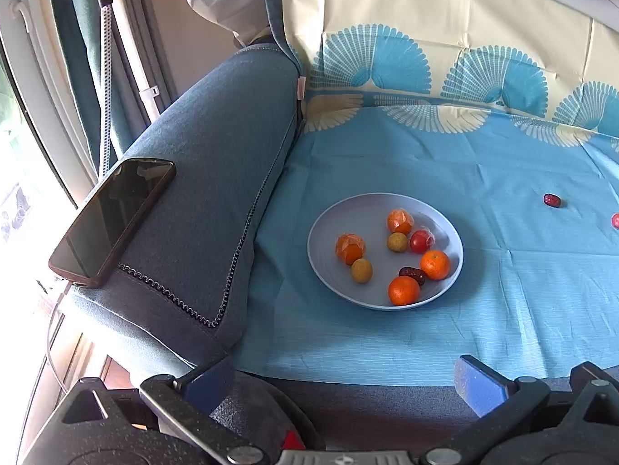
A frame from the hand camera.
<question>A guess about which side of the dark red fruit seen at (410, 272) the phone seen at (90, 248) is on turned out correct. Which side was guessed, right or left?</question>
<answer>left</answer>
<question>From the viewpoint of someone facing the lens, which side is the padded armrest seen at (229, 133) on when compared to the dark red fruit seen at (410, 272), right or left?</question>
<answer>right</answer>
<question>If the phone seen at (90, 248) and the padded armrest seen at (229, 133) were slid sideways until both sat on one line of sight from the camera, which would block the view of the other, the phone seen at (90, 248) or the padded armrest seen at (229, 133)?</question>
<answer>the phone</answer>
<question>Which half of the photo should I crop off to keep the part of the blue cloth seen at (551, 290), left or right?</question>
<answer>left</answer>
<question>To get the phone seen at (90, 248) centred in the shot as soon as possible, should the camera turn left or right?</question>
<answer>left</answer>
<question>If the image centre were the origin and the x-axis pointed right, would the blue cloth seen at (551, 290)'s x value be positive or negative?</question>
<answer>positive</answer>
